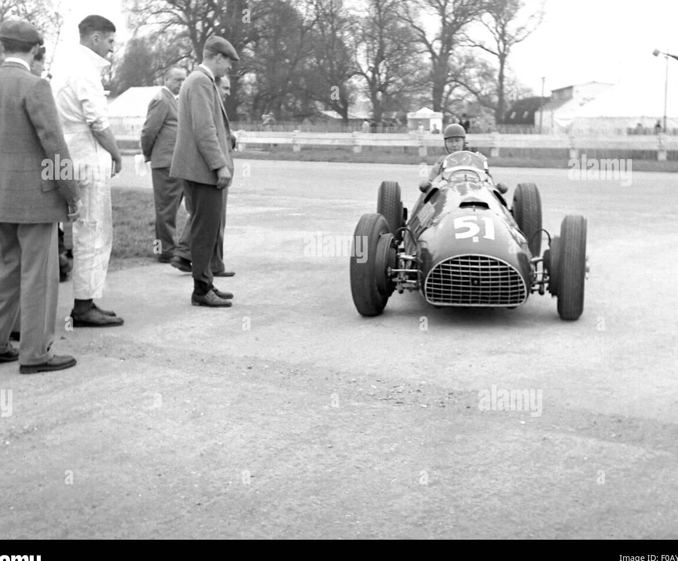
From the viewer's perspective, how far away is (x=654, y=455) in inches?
182

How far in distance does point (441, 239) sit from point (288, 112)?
148 ft

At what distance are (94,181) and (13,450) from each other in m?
2.96

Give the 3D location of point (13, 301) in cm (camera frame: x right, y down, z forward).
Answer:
(-216, 14, 645)

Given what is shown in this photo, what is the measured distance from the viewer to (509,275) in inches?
282

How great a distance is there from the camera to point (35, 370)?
20.6 ft

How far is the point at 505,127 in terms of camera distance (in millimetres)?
36799

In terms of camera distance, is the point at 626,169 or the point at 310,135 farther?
the point at 310,135

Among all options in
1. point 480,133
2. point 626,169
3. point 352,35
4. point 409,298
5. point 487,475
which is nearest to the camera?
point 487,475

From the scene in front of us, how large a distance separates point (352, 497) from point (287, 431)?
3.15ft

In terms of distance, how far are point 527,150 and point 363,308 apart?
975 inches

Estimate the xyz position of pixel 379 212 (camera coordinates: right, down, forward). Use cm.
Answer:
(41, -69, 989)

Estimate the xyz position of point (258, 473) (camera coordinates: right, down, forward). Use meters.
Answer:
(-0.37, 0.89, 4.48)

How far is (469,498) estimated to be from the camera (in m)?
4.15

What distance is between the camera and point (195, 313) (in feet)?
26.7

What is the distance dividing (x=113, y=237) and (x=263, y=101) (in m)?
39.7

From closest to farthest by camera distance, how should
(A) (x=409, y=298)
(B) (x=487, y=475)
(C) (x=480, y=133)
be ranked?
(B) (x=487, y=475)
(A) (x=409, y=298)
(C) (x=480, y=133)

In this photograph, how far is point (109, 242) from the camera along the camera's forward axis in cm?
761

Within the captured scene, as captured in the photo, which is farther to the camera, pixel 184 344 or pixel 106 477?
pixel 184 344

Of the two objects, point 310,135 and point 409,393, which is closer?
point 409,393

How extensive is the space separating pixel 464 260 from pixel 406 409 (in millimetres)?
2102

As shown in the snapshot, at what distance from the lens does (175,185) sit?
10722 mm

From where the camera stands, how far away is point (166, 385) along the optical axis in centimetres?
594
